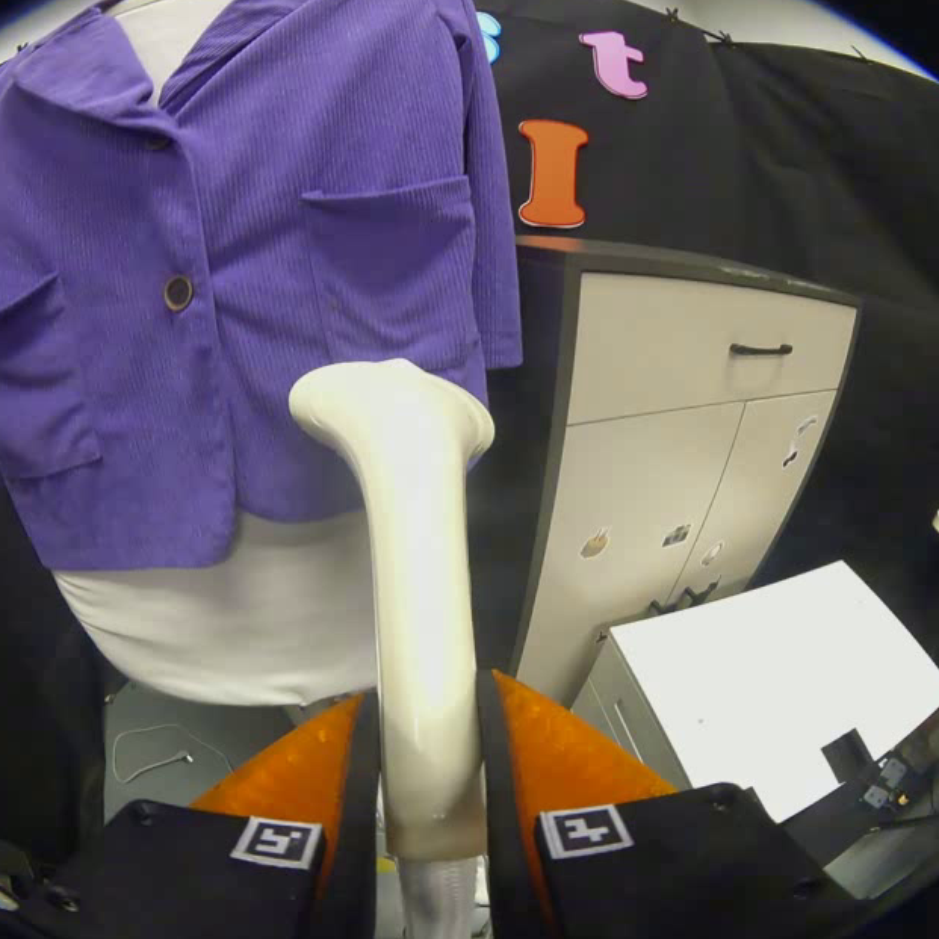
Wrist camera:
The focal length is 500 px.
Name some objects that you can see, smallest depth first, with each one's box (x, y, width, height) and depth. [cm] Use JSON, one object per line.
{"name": "beige cabinet", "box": [517, 240, 342, 468], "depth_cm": 45.9}
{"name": "orange letter", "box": [519, 119, 69, 109], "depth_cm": 87.8}

